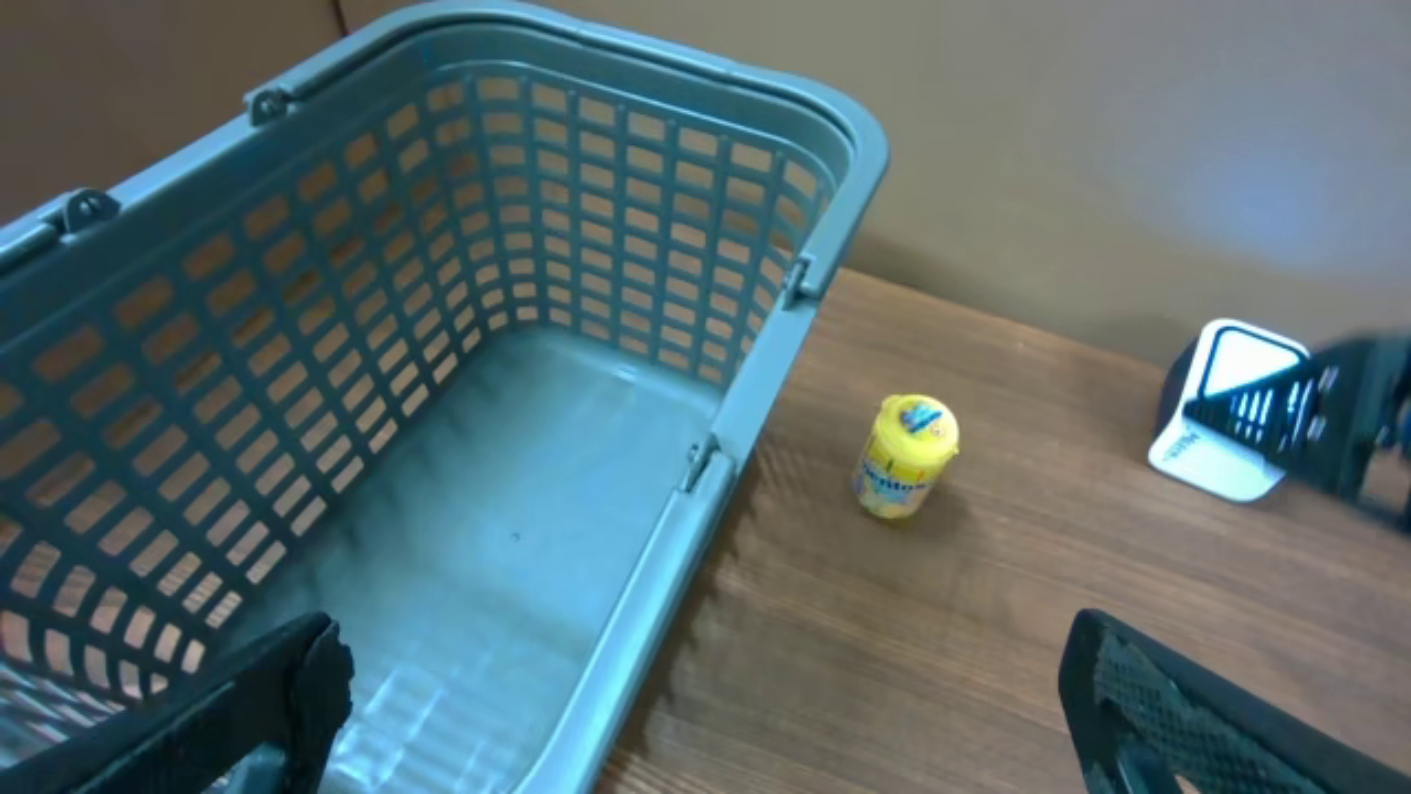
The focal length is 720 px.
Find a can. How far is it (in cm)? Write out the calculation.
Pixel: (913, 442)
Edge pixels: (870, 441), (940, 473)
Span in pixels = sqrt((940 - 870)^2 + (473 - 441)^2) = 77 px
Real span: about 5.2 cm
Depth = focal length * real span / span in pixels = 720 * 5.2 / 77 = 48.6 cm
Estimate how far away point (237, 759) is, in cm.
7.5
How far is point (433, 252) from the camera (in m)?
0.491
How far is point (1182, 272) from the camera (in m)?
0.624
